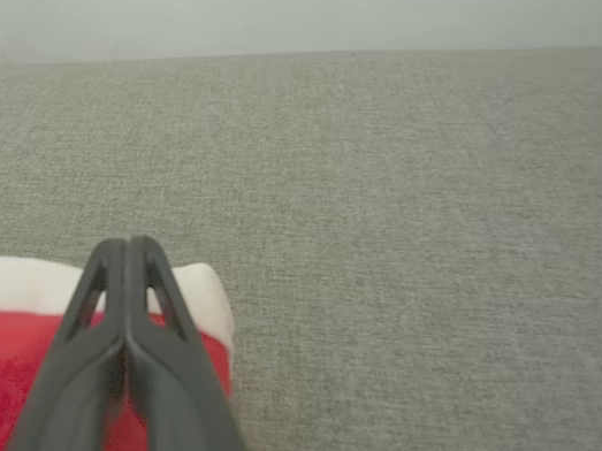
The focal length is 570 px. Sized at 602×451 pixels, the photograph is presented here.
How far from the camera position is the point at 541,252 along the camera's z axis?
0.209m

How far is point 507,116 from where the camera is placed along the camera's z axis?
278 millimetres

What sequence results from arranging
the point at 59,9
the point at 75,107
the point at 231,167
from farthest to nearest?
the point at 59,9, the point at 75,107, the point at 231,167

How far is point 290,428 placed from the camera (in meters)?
0.154

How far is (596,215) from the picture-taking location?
225 millimetres

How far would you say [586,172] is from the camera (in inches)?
9.68

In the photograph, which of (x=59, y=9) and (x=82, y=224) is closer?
(x=82, y=224)

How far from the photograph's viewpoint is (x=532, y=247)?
211 millimetres

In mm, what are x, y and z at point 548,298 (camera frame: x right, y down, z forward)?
(73, 23, 195)

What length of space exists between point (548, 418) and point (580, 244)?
0.072m

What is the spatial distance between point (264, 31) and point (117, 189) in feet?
0.947

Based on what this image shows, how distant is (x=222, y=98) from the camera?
28.5 cm

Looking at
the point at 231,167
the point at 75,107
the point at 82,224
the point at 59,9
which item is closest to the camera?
the point at 82,224

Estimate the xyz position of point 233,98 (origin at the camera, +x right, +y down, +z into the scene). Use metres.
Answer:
(-0.034, -0.064, 0.285)

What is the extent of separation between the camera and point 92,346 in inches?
2.96

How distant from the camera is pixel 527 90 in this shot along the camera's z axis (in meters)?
0.302

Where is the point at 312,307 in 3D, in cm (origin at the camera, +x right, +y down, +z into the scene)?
(0.3, 2.6, 18.3)

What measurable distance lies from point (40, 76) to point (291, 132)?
16.5 cm

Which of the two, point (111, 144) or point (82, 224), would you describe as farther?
point (111, 144)

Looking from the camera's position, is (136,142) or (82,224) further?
(136,142)

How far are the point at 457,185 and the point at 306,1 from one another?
0.279 metres

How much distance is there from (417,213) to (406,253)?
0.022 m

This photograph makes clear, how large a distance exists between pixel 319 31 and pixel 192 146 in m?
0.261
